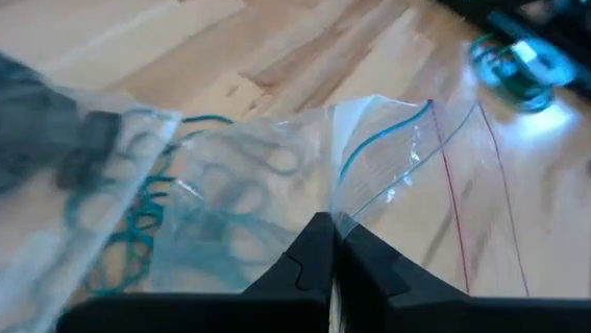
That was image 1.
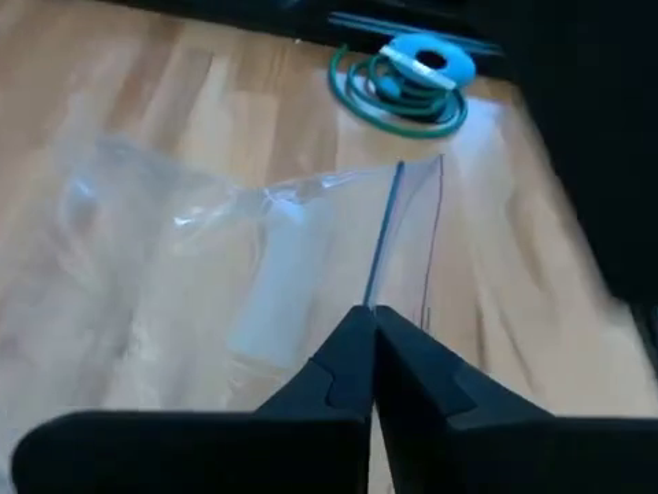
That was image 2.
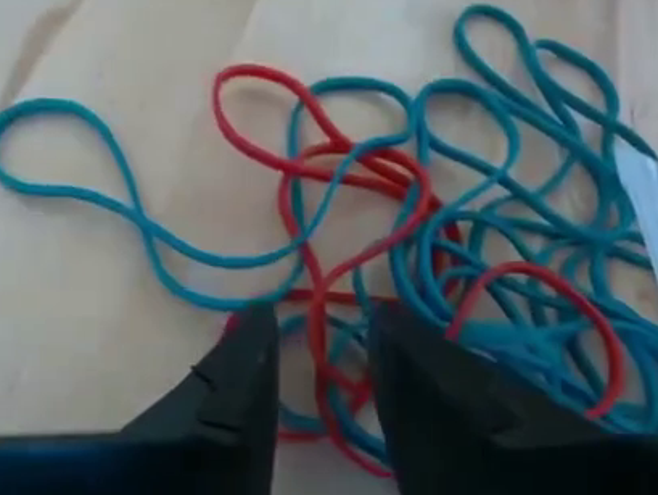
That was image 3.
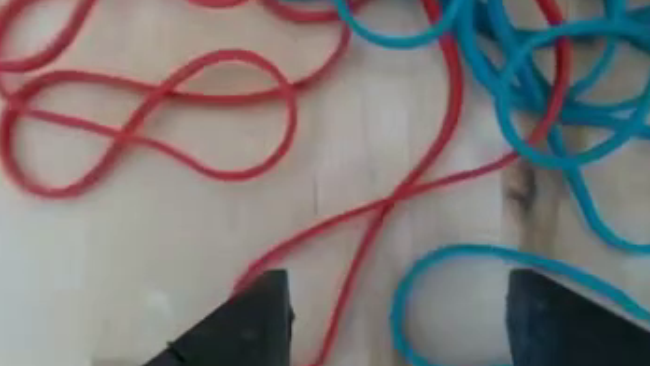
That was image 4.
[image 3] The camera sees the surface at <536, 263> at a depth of 14.5 cm.
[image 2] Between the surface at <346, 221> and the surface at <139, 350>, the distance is 13.5 cm.
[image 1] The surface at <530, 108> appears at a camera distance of 38.8 cm.
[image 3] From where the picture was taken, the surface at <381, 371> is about 9.4 cm away.
